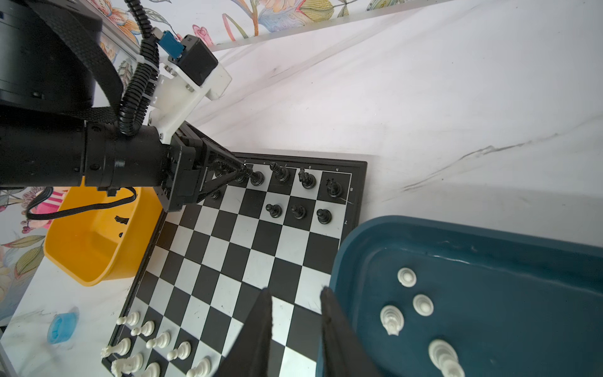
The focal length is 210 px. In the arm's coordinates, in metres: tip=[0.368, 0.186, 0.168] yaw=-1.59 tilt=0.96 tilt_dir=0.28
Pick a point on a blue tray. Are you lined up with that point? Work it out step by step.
Blue tray: pixel (513, 289)
Spot straight below the gripper: (342, 289)
Gap right in the picture ≈ 0.135 m
Gap up in the picture ≈ 0.000 m
Picture right, in the arm's axes = (cos(yaw), sin(yaw)) = (cos(-1.59), sin(-1.59)) = (-0.019, -1.000)
Picture up, in the arm's axes = (-sin(yaw), cos(yaw)) = (1.000, -0.019)
Move = gap right * picture right + gap up * picture up = 0.135 * (-0.019, -1.000) + 0.000 * (1.000, -0.019) = (-0.003, -0.135) m
Goal = tip + move = (0.368, 0.186) + (-0.003, -0.135) = (0.365, 0.051) m
Length of the move = sqrt((-0.003)^2 + (-0.135)^2) = 0.135 m
Lined up (within 0.02 m)? 0.135 >= 0.02, so no
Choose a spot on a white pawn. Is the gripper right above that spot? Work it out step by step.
White pawn: pixel (120, 348)
Spot straight below the gripper: (342, 289)
Gap right in the picture ≈ -0.306 m
Gap up in the picture ≈ -0.067 m
Picture right, in the arm's axes = (cos(yaw), sin(yaw)) = (cos(-1.59), sin(-1.59)) = (-0.019, -1.000)
Picture up, in the arm's axes = (-sin(yaw), cos(yaw)) = (1.000, -0.019)
Move = gap right * picture right + gap up * picture up = -0.306 * (-0.019, -1.000) + (-0.067) * (1.000, -0.019) = (-0.061, 0.307) m
Goal = tip + move = (0.368, 0.186) + (-0.061, 0.307) = (0.307, 0.493) m
Length of the move = sqrt((-0.061)^2 + 0.307^2) = 0.313 m
Lined up (within 0.02 m)? 0.313 >= 0.02, so no
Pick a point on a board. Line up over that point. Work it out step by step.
Board: pixel (223, 250)
Spot straight below the gripper: (342, 289)
Gap right in the picture ≈ -0.157 m
Gap up in the picture ≈ 0.044 m
Picture right, in the arm's axes = (cos(yaw), sin(yaw)) = (cos(-1.59), sin(-1.59)) = (-0.019, -1.000)
Picture up, in the arm's axes = (-sin(yaw), cos(yaw)) = (1.000, -0.019)
Move = gap right * picture right + gap up * picture up = -0.157 * (-0.019, -1.000) + 0.044 * (1.000, -0.019) = (0.047, 0.156) m
Goal = tip + move = (0.368, 0.186) + (0.047, 0.156) = (0.415, 0.342) m
Length of the move = sqrt(0.047^2 + 0.156^2) = 0.163 m
Lined up to begin with (within 0.02 m)? 0.163 >= 0.02, so no
